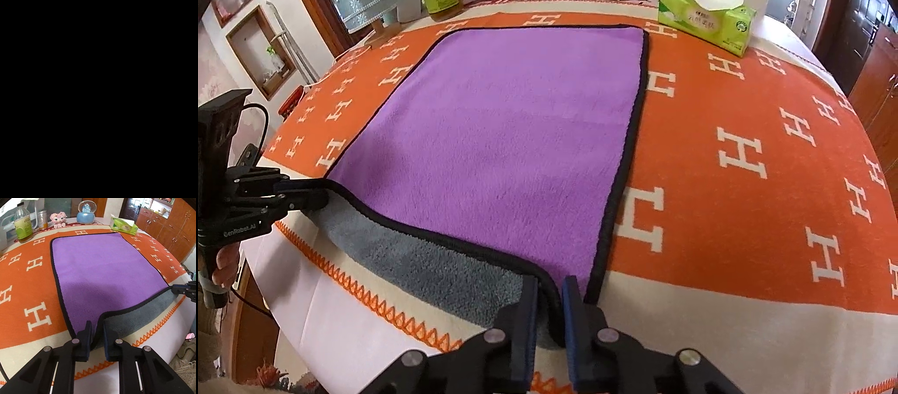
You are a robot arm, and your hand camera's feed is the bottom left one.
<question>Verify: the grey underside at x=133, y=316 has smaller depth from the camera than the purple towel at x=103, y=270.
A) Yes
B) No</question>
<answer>A)</answer>
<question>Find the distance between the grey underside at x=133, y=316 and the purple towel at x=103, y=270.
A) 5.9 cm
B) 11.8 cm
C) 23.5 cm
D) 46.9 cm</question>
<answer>B)</answer>
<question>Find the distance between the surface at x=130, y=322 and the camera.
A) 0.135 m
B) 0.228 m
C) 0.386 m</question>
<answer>A)</answer>
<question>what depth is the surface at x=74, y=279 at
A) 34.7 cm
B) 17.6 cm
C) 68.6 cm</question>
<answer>B)</answer>
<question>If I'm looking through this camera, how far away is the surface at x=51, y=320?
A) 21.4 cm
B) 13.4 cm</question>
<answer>B)</answer>
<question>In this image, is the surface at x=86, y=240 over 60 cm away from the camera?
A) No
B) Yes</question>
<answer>A)</answer>
